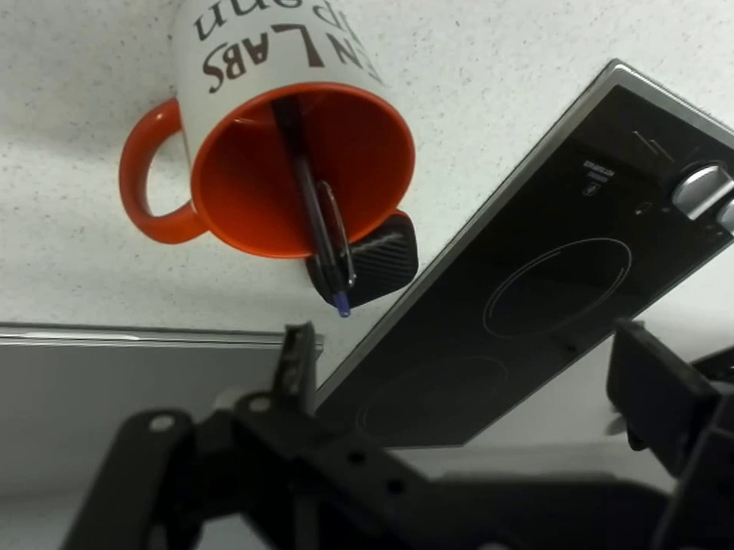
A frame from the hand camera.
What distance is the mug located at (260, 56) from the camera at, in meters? ~0.18 meters.
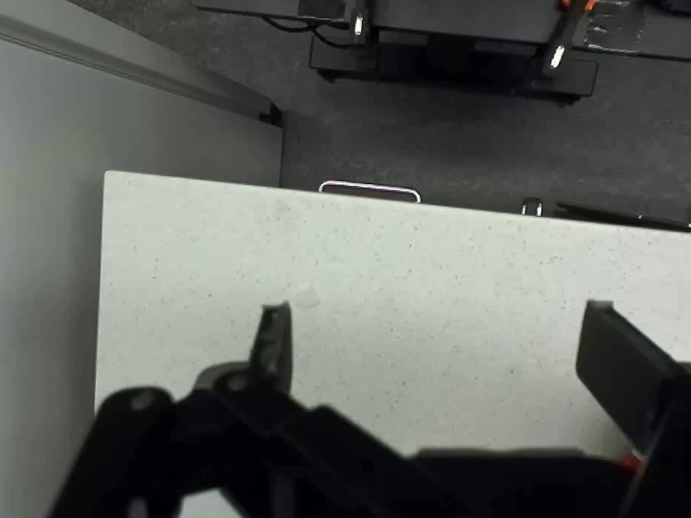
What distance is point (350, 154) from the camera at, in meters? ~1.41 meters.
